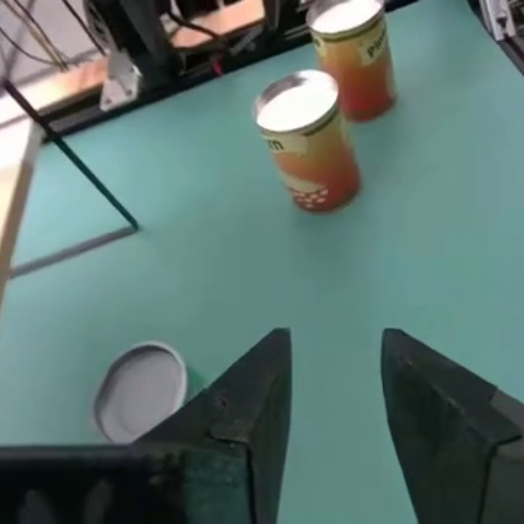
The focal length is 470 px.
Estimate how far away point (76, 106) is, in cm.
63.6
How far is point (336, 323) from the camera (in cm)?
35.3
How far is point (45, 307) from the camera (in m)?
0.453
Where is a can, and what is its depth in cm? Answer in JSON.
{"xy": [297, 115], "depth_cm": 34.7}
